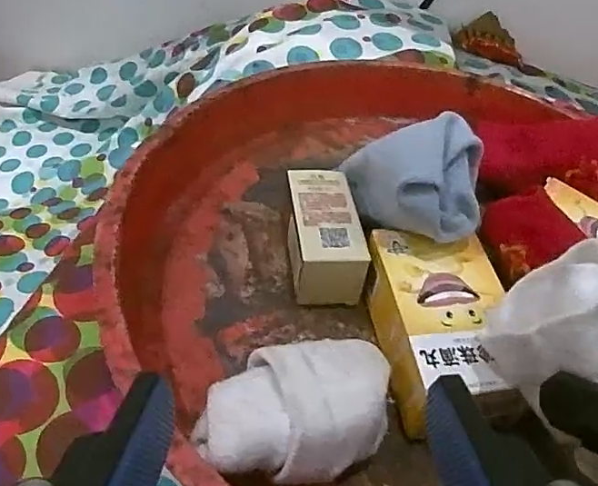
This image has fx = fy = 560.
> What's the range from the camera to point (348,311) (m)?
0.247 metres
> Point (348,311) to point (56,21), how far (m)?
0.577 metres
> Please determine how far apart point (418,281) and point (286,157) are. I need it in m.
0.133 metres
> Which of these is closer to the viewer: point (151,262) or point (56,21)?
point (151,262)
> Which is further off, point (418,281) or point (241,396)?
point (418,281)
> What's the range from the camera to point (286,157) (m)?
0.323 metres
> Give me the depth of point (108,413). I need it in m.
0.197 metres
